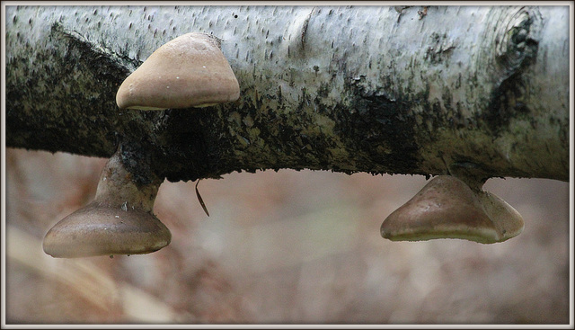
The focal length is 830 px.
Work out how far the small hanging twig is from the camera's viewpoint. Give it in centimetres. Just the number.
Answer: 63.0
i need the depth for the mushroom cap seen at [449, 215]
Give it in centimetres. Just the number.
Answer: 49.7
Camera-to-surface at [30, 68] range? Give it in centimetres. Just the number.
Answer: 62.9
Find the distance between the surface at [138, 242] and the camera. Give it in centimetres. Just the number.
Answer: 55.5
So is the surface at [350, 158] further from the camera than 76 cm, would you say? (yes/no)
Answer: No
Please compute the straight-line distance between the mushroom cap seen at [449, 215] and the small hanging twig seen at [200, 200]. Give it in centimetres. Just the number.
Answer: 21.0
